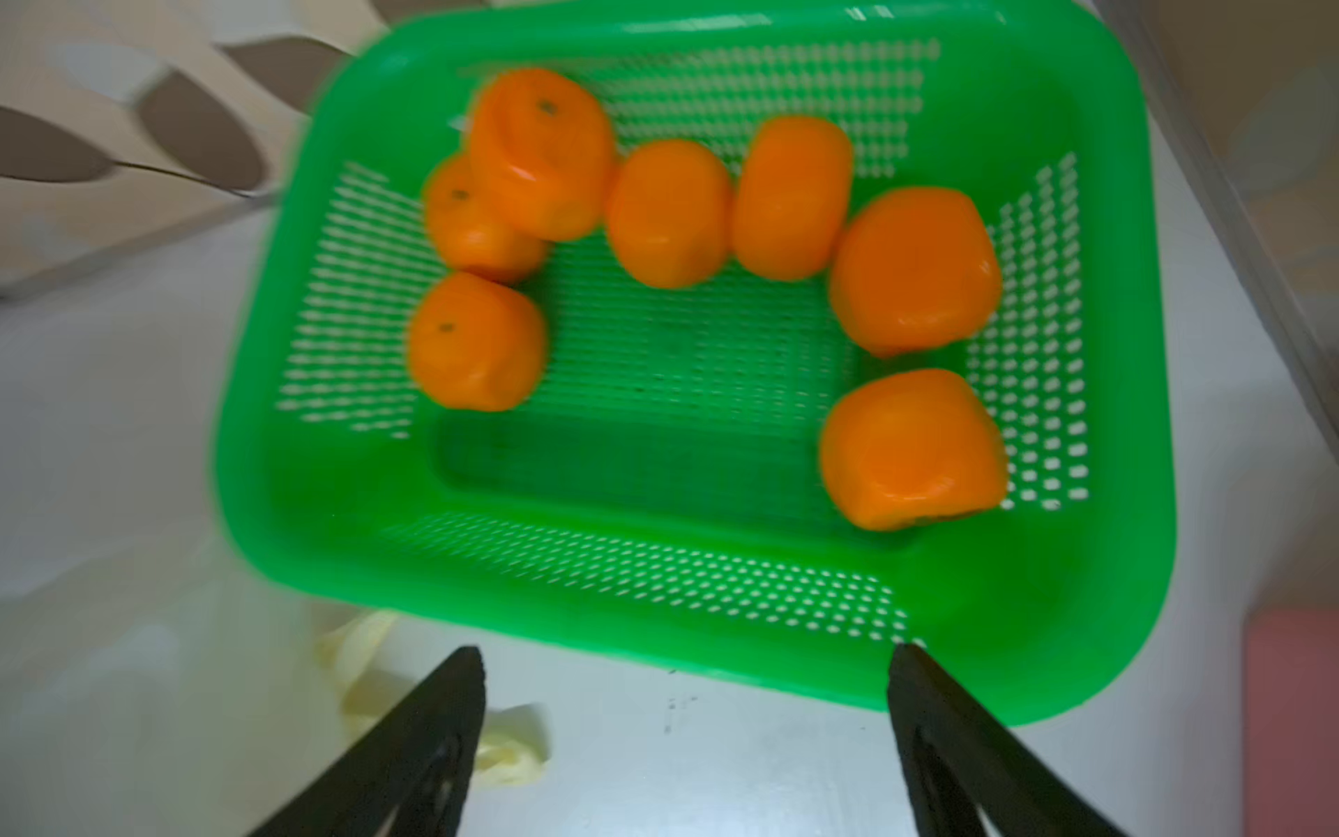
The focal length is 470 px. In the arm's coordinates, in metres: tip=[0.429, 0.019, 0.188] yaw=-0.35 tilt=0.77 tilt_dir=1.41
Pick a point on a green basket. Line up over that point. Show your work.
Green basket: pixel (687, 566)
Going straight down, the gripper lands at: (719, 628)
Offset right in the image: about -0.021 m
Offset up in the image: about 0.019 m
Image right, in the arm's axes = (cos(yaw), sin(yaw)) = (cos(-0.35), sin(-0.35)) = (0.939, -0.343)
Image up, in the arm's axes = (-sin(yaw), cos(yaw)) = (0.343, 0.939)
Move = offset right * image right + offset up * image up = -0.021 * (0.939, -0.343) + 0.019 * (0.343, 0.939) = (-0.013, 0.025) m
Goal = tip + move = (0.429, 0.019) + (-0.013, 0.025) = (0.416, 0.044) m
Distance to move = sqrt((-0.013)^2 + 0.025^2) = 0.028 m
Lined up already (within 0.02 m)? 0.028 >= 0.02, so no
